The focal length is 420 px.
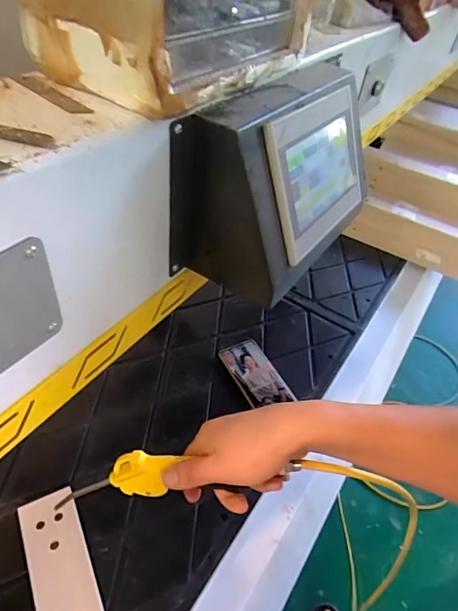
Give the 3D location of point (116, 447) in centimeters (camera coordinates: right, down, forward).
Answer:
(-17.0, 21.5, 63.7)

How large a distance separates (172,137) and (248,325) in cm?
50.1

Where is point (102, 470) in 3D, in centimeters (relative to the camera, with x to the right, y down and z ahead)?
(-18.0, 23.6, 60.2)

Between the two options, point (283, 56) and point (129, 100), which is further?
point (283, 56)

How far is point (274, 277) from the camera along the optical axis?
1.507 ft

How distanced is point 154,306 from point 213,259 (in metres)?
0.088

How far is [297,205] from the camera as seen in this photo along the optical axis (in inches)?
18.22

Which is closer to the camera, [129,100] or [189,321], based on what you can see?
[129,100]

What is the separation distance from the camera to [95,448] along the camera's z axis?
633 mm

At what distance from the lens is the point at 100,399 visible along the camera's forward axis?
689 millimetres

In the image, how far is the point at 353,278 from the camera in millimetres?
992

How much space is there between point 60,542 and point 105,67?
1.747 ft

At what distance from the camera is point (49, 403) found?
0.401 metres

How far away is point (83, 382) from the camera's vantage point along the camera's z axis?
0.435 metres

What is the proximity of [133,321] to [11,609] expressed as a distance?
36.3cm

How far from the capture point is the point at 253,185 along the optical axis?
0.396m

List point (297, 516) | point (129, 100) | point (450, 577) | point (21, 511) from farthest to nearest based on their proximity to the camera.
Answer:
point (450, 577) > point (297, 516) > point (21, 511) > point (129, 100)

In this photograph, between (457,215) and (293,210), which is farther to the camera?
(457,215)

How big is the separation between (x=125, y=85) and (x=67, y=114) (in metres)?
0.051

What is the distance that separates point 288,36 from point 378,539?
4.825 ft

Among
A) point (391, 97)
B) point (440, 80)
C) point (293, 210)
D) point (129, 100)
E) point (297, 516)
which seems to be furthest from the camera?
point (440, 80)

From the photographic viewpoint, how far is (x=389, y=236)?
1082 millimetres

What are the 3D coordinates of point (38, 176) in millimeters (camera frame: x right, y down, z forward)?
(-126, -86, 280)
